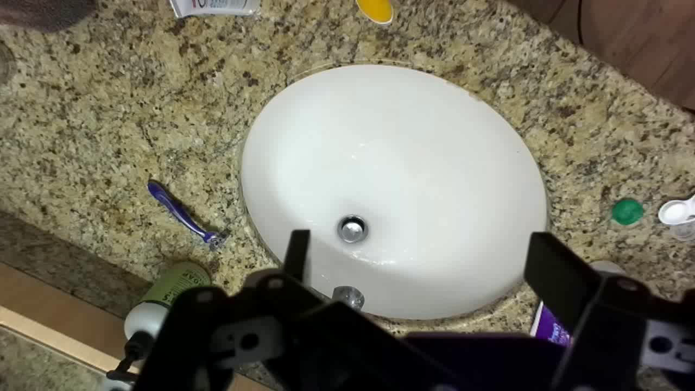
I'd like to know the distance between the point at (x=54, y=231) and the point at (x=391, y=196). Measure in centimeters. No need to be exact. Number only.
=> 49
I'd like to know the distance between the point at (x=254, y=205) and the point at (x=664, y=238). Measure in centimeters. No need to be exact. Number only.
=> 53
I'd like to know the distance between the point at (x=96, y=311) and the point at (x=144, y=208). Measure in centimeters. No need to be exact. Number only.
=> 18
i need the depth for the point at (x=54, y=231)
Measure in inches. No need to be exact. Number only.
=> 23
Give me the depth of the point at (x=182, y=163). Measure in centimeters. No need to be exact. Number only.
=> 52
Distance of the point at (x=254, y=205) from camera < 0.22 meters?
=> No.
